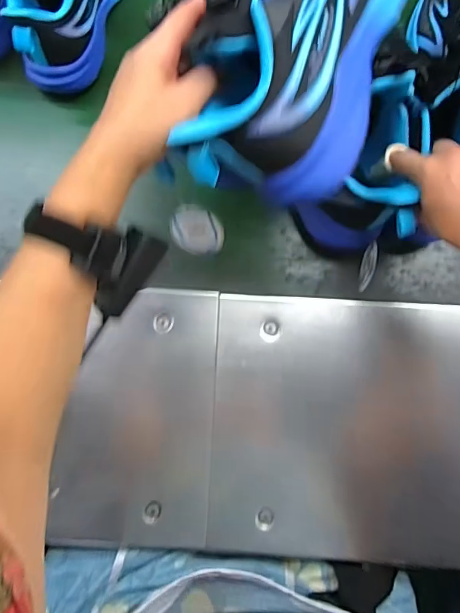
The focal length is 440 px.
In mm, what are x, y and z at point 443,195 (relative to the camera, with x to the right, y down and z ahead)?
(162, -87, 328)

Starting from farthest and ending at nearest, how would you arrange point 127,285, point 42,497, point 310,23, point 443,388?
point 443,388, point 127,285, point 42,497, point 310,23

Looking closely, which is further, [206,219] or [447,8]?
[447,8]

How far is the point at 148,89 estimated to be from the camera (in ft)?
0.836

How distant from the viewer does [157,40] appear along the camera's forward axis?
0.848 ft

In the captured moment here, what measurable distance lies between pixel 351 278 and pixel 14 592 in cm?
37.5

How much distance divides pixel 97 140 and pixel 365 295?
32.3 centimetres

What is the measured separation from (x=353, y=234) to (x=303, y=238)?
0.054 m

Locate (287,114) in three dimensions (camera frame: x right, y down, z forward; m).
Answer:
(0.036, -0.121, 0.258)

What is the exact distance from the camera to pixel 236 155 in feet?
0.899

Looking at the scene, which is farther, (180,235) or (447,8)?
(447,8)

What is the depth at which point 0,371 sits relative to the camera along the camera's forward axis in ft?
0.797

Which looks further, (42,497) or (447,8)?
(447,8)

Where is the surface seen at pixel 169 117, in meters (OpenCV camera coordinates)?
(-0.039, -0.122, 0.264)

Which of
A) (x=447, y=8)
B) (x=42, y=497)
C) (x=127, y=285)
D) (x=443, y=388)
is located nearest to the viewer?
(x=42, y=497)

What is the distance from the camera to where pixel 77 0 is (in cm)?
40.3

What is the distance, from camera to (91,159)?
0.253 m

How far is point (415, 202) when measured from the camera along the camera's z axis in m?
0.356

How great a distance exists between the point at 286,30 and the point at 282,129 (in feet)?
0.188

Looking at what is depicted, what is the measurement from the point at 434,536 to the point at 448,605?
2.034 feet

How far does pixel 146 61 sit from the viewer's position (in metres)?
0.259

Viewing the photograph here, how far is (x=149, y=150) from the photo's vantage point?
26.7cm

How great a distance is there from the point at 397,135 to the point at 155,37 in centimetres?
24.1
